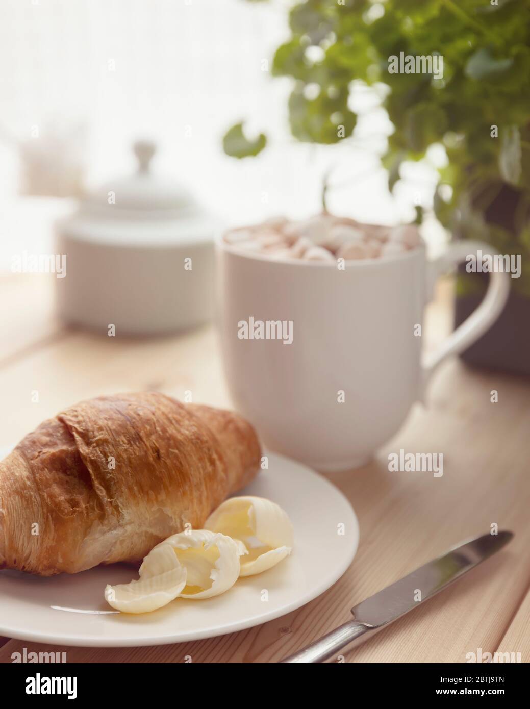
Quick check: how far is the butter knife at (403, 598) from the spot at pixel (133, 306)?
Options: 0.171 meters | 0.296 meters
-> 0.296 meters
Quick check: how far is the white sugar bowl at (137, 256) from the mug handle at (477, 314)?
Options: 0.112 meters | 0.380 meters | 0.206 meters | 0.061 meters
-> 0.206 meters
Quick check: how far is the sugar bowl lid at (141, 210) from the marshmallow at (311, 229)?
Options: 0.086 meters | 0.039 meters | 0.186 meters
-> 0.186 meters
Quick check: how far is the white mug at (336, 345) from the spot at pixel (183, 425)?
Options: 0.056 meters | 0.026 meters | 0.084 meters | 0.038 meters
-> 0.084 meters
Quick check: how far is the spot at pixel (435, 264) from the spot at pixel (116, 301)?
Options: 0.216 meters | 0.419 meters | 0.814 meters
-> 0.216 meters
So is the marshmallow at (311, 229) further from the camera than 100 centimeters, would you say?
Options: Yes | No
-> No
